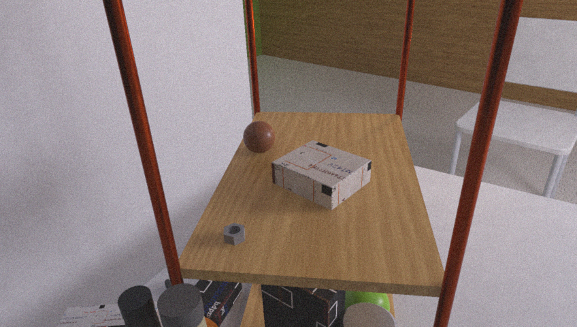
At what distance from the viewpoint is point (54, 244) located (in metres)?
0.814

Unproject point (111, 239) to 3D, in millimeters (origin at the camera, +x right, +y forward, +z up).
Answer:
(-411, 933, -176)

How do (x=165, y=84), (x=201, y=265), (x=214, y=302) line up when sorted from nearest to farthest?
(x=201, y=265)
(x=214, y=302)
(x=165, y=84)

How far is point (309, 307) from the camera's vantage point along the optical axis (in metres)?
0.459

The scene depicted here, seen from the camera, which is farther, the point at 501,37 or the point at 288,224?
the point at 288,224

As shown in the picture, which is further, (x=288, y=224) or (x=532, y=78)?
(x=532, y=78)

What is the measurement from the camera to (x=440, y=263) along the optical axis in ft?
1.136

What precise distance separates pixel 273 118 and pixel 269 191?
0.216m

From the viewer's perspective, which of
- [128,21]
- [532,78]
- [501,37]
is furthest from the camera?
[532,78]

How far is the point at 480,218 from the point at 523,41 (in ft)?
4.388

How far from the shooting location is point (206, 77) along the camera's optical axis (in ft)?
3.509

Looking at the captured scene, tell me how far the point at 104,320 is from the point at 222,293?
17.4 centimetres

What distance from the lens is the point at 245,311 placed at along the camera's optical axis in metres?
0.628

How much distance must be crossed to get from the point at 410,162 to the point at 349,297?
21.4 centimetres

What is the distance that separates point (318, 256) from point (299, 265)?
2.0 centimetres

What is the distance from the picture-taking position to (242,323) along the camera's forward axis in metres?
0.608

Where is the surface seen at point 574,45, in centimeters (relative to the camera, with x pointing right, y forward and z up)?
(120.1, 168.4, 49.3)

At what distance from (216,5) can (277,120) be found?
0.556 meters

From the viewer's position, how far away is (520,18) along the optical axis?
1.769 metres

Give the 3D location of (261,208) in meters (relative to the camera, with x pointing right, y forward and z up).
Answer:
(-0.029, 0.427, -0.047)

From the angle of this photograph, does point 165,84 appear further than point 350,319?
Yes

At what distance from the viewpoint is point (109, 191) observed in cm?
89.7

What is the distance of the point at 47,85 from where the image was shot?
2.397 ft
